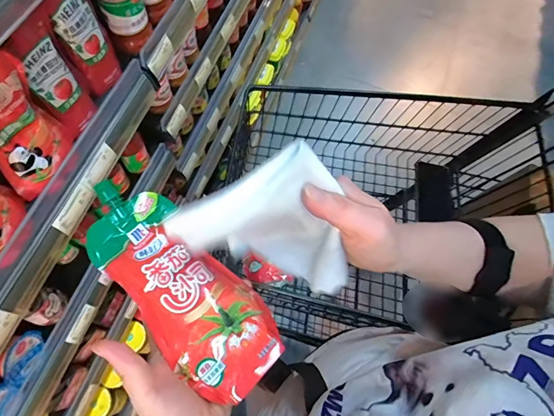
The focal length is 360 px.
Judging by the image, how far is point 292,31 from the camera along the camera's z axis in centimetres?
156.0

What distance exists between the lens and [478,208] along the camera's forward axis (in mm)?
783

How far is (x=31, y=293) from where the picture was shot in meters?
0.513

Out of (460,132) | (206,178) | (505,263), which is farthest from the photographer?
(206,178)

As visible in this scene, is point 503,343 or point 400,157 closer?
point 503,343

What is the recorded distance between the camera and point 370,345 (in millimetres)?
486

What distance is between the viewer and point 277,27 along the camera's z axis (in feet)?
4.630

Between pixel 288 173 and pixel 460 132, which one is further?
pixel 460 132

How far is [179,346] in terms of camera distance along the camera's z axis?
0.302m

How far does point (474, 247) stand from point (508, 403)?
12.6 cm

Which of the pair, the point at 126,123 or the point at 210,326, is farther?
the point at 126,123

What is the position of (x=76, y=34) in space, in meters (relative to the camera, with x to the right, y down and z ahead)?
(-0.248, -0.214, 0.428)

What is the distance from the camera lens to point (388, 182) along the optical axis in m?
0.865

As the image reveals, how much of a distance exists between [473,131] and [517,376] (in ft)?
2.181

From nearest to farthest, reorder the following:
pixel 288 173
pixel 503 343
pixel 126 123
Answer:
1. pixel 288 173
2. pixel 503 343
3. pixel 126 123

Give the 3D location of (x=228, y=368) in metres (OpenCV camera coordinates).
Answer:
(-0.040, 0.129, 0.295)

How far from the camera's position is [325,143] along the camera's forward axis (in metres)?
0.839

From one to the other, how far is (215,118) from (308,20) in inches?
47.25

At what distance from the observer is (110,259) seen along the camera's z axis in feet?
1.013

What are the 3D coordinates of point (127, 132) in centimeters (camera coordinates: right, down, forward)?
(-23.6, -12.0, 55.5)

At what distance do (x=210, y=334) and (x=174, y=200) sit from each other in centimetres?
74.5

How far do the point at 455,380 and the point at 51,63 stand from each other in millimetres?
507

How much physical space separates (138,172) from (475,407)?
2.059ft
